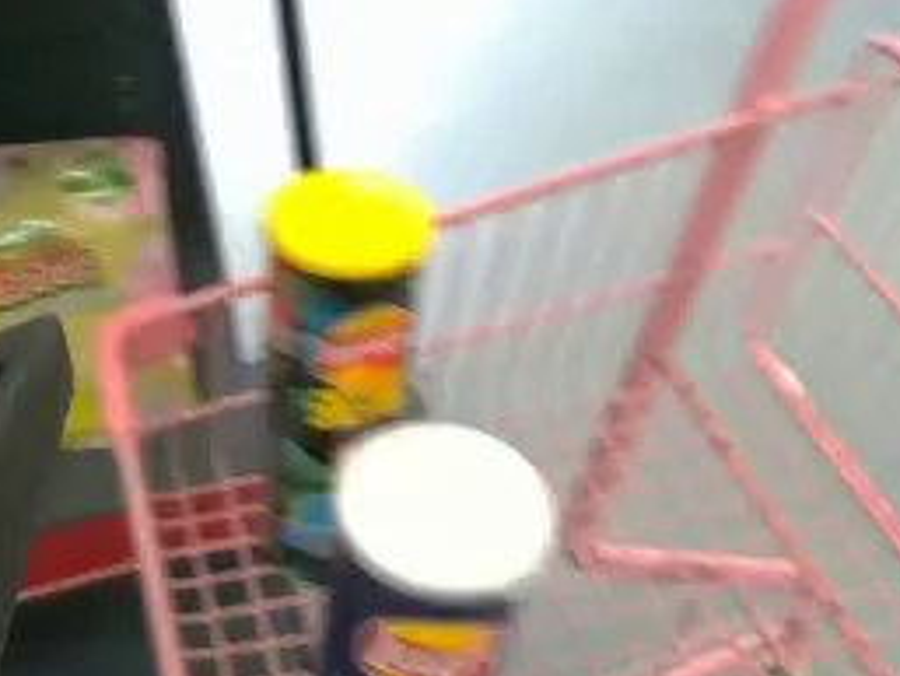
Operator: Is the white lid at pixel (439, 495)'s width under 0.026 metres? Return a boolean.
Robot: False
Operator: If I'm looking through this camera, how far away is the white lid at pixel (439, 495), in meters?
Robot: 0.345 metres
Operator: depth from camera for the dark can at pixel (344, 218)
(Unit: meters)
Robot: 0.461 metres
